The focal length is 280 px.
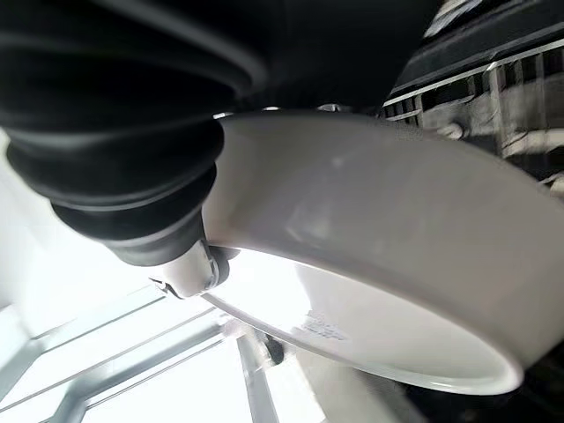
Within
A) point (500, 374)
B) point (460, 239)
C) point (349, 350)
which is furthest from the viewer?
point (349, 350)

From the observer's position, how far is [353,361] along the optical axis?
22.1 cm

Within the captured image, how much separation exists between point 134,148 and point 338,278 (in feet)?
0.306

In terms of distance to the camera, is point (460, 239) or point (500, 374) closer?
point (460, 239)

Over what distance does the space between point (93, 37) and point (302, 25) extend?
4.3 centimetres

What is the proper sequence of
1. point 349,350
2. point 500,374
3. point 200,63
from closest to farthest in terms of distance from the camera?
point 200,63 < point 500,374 < point 349,350

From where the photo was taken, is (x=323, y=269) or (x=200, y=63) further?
(x=323, y=269)

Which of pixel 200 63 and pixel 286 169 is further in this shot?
pixel 286 169

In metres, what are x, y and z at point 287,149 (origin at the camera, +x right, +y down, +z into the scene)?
(0.006, -0.024, 0.087)

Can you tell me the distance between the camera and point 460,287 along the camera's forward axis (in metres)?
0.078

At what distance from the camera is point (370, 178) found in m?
0.081

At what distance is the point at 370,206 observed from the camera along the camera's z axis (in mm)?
80

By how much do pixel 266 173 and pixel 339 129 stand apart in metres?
0.026

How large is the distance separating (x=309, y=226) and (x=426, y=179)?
0.036m

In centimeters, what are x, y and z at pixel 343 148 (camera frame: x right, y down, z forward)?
(2.2, -2.3, 8.2)

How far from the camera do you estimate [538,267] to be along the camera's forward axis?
0.263ft

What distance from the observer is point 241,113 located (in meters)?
0.092

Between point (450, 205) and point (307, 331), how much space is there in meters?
0.154

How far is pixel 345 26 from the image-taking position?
0.212 ft

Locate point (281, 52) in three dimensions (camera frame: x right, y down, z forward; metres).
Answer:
(0.003, -0.040, 0.064)

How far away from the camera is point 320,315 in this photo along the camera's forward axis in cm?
16.6

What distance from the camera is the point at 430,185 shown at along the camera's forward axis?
80 millimetres
